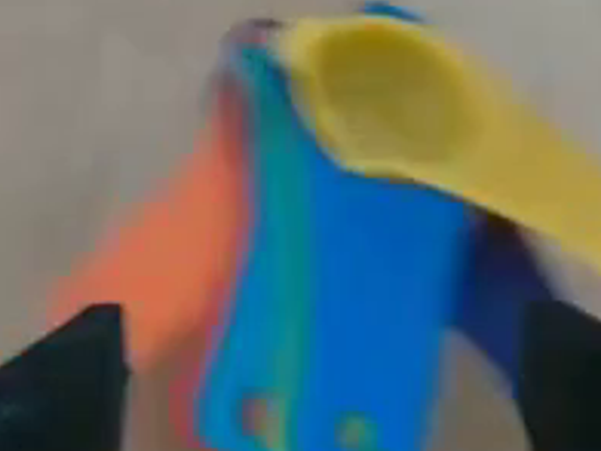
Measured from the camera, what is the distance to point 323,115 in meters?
0.257

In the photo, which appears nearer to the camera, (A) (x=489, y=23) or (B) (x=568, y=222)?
(B) (x=568, y=222)

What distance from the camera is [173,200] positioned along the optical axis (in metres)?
0.254

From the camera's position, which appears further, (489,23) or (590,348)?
(489,23)

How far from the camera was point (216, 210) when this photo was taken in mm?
251

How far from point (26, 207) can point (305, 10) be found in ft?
0.465

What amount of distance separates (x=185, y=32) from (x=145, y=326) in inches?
6.51

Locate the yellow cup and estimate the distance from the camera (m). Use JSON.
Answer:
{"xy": [397, 105], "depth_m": 0.270}

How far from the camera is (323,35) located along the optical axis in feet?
0.893

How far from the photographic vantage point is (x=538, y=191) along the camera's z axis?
265 mm

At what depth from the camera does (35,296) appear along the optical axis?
0.965 ft

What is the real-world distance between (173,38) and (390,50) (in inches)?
4.53

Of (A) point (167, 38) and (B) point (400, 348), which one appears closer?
(B) point (400, 348)

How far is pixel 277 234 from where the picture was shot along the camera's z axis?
24.5 centimetres

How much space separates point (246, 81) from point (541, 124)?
0.082m

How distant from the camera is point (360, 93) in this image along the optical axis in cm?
27.0

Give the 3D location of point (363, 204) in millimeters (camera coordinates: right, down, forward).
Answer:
(15, -6, 252)

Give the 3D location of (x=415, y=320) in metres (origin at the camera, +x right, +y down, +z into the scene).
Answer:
(0.027, 0.023, 0.247)
